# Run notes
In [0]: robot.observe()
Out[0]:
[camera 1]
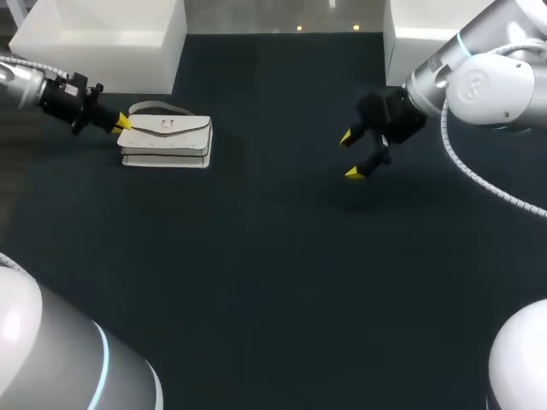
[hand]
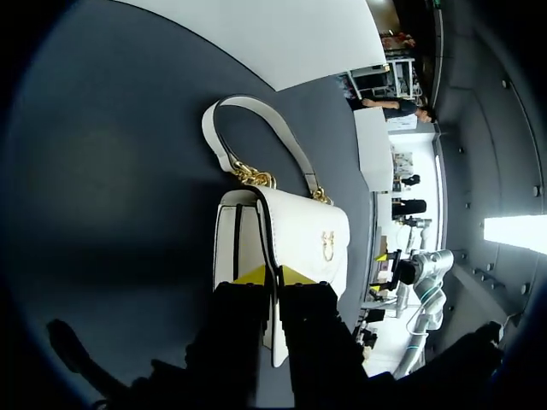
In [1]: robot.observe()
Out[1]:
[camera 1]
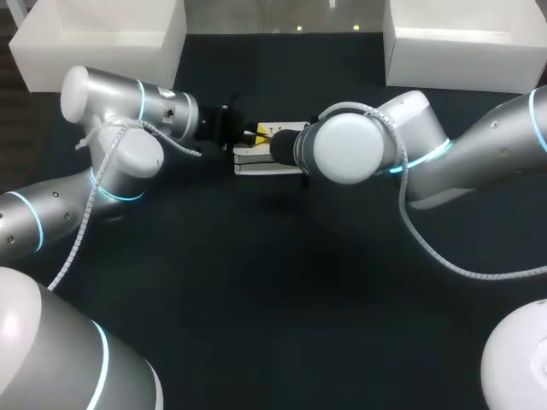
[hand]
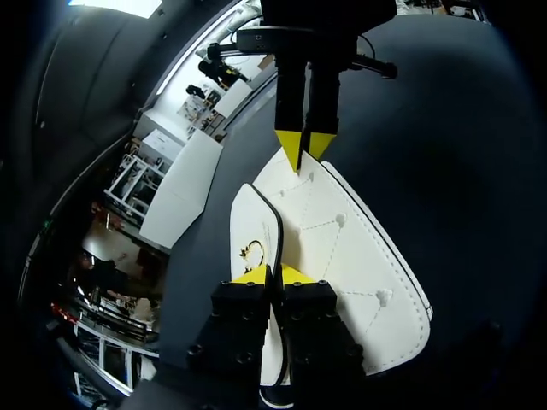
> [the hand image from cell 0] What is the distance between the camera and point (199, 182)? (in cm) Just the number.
13.1
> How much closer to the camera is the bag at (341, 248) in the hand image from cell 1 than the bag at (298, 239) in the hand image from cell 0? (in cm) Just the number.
4.4
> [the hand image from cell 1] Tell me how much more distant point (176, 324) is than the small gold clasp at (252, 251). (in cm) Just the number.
15.9
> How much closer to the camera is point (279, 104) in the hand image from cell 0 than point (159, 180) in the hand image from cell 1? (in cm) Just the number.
328.6
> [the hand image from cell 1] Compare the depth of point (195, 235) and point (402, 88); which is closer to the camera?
point (402, 88)
